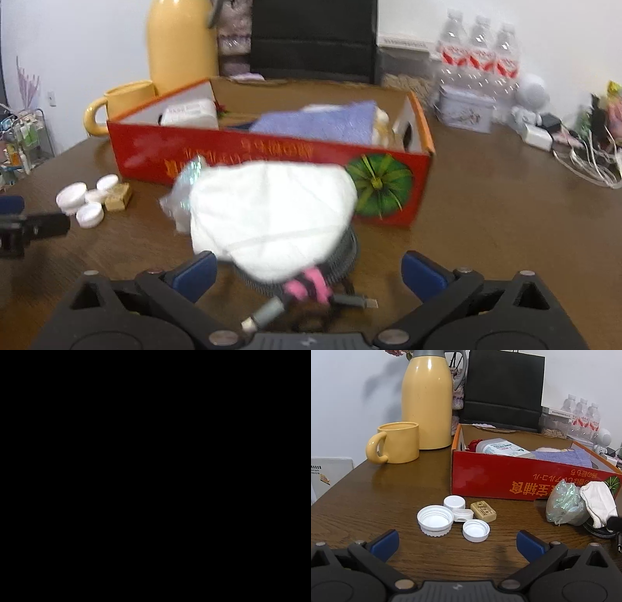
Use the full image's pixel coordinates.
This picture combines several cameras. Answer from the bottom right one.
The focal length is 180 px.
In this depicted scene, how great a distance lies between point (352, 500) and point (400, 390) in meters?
0.571

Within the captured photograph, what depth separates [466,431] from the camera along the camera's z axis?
17.37 inches

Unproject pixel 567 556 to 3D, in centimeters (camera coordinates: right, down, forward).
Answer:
(5.7, 4.3, 8.1)

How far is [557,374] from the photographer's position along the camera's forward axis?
22.59 inches

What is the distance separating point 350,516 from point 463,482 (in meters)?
0.166

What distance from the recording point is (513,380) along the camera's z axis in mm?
514

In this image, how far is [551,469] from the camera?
9.47 inches

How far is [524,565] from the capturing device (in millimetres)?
160

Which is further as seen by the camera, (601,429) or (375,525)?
(601,429)

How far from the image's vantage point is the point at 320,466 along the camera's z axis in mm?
798

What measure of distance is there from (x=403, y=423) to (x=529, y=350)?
0.554 meters

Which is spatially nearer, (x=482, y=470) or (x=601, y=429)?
(x=482, y=470)

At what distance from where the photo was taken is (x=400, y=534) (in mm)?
186

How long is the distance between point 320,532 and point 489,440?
29.5cm

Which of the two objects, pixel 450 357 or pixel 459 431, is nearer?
pixel 459 431

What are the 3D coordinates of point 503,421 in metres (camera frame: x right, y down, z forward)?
(0.121, -0.182, 0.571)

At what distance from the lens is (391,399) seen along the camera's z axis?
65.8 cm
